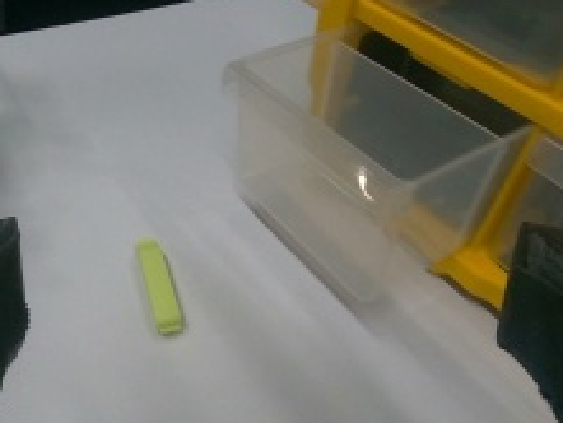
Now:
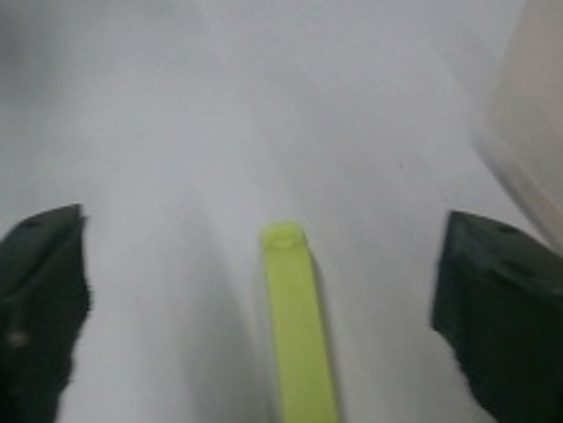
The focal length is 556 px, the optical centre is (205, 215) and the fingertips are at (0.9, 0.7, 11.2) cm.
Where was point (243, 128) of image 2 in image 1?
[119, 197]
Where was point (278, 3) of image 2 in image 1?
[134, 134]
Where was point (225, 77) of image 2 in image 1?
[107, 173]
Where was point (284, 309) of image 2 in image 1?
[149, 272]
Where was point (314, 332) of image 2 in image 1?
[165, 280]
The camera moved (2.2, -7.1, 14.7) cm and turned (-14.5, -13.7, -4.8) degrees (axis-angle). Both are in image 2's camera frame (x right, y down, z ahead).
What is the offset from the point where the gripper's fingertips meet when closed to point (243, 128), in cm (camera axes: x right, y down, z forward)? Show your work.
In image 1: (119, 197)
Lens distortion: small
With the camera's turn undone = (119, 197) rotated by (14.5, 13.7, 4.8) degrees = (260, 50)
Shift in y = 50 - 128 = -78 px
Pixels from centre = 50 - 215 = -165 px
Depth = (focal length · move down - pixels from centre · move ahead) / shift = (556 · (-7.1) - (-165) · 14.7) / (-78) = (-3947.6 - (-2425.5)) / (-78) = -1522.1 / (-78) = 19.5 cm
Right of the camera = (x - centre x) · depth / focal length = (243 - 205) · 19.5 / 556 = 1.3 cm
Down from the camera = (y - centre y) · depth / focal length = (128 - 215) · 19.5 / 556 = -3.1 cm
From the fingertips = (right, down, depth) - fingertips = (1.3, -3.1, 19.5) - (0.9, 0.7, 11.2) = (0.4, -3.8, 8.3) cm
Between the fingers? no
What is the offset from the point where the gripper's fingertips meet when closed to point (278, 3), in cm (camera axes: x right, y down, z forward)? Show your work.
In image 1: (134, 134)
Lens distortion: small
With the camera's turn undone = (134, 134) rotated by (14.5, 13.7, 4.8) degrees = (282, -19)
Shift in y = -19 - 3 = -22 px
Pixels from centre = -19 - 215 = -234 px
Depth = (focal length · move down - pixels from centre · move ahead) / shift = (556 · (-7.1) - (-234) · 14.7) / (-22) = (-3947.6 - (-3439.8)) / (-22) = -507.8 / (-22) = 23.1 cm
Right of the camera = (x - centre x) · depth / focal length = (278 - 205) · 23.1 / 556 = 3.0 cm
Down from the camera = (y - centre y) · depth / focal length = (3 - 215) · 23.1 / 556 = -8.8 cm
From the fingertips = (right, down, depth) - fingertips = (3.0, -8.8, 23.1) - (0.9, 0.7, 11.2) = (2.1, -9.5, 11.9) cm
Between the fingers? no
